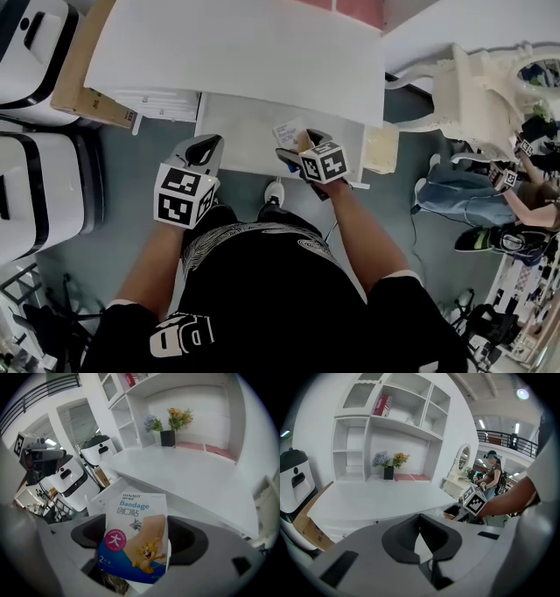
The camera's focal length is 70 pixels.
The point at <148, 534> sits 68 millimetres from the camera.
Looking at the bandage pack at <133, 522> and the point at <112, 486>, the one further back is the point at <112, 486>.
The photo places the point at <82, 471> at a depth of 832 millimetres.
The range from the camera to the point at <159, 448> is 454 millimetres.
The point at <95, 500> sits 296 millimetres from the camera.
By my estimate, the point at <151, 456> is 382 millimetres from the camera.
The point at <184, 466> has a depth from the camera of 234 millimetres.
